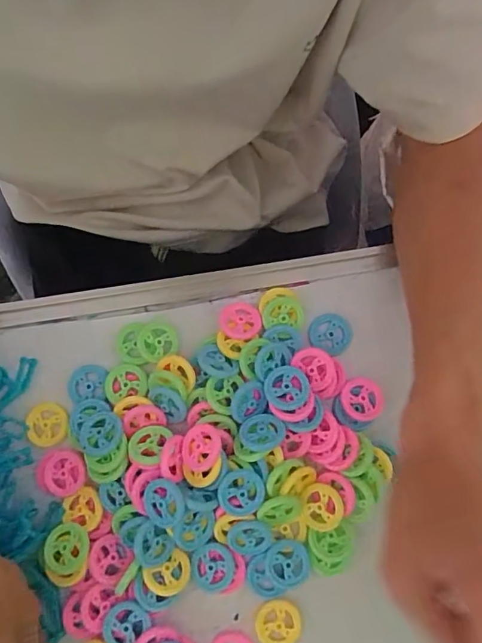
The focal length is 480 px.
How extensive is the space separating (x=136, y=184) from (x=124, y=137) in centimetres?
6.2

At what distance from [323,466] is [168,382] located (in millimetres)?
118

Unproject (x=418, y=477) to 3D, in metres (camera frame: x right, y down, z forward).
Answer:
(0.086, 0.075, 0.230)

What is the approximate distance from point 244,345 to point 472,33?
229 millimetres

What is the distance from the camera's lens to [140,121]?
1.033 ft

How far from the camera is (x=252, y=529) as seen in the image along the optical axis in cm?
30.9

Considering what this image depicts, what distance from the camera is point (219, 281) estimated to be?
41.6 centimetres

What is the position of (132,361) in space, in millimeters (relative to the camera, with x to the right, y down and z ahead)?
(-77, 28, 336)

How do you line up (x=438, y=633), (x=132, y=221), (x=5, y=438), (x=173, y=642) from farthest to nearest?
(x=132, y=221) → (x=5, y=438) → (x=173, y=642) → (x=438, y=633)

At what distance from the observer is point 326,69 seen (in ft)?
1.056

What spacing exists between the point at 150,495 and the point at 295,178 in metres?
0.307

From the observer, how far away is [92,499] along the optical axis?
0.323m

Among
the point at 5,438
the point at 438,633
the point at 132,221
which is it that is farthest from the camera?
the point at 132,221

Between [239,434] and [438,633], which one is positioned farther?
[239,434]

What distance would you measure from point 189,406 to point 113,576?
0.383ft

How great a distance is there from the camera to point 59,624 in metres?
0.309

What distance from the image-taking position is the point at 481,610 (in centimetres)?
17.9

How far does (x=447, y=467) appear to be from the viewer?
0.747 feet

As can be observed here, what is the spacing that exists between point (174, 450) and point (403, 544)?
0.150 metres

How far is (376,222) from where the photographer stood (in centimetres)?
53.8

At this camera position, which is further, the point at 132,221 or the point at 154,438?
the point at 132,221

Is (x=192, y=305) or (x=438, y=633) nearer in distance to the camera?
(x=438, y=633)

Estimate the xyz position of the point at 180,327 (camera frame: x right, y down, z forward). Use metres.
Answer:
(-0.043, 0.004, 0.344)
